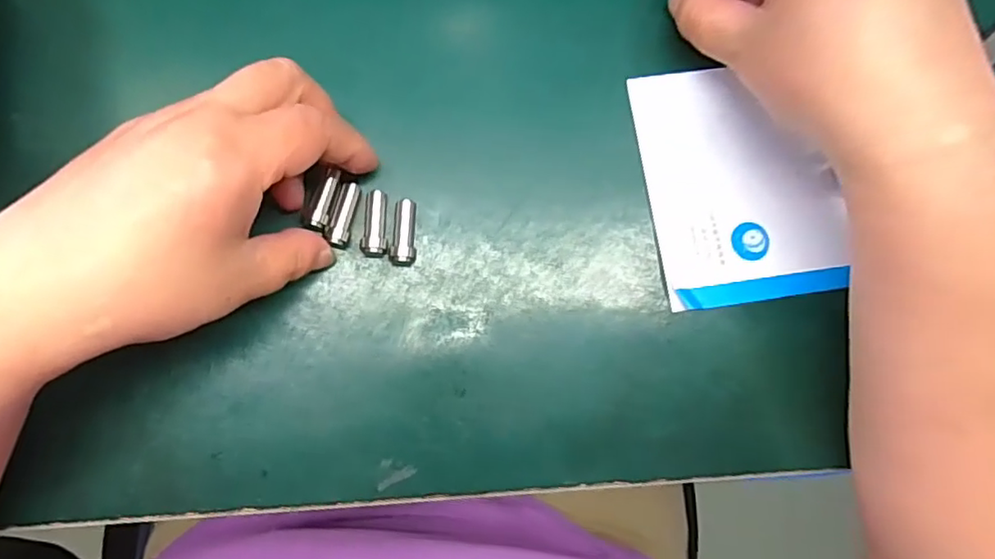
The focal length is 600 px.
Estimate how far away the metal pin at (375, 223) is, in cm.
25.3
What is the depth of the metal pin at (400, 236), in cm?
25.3
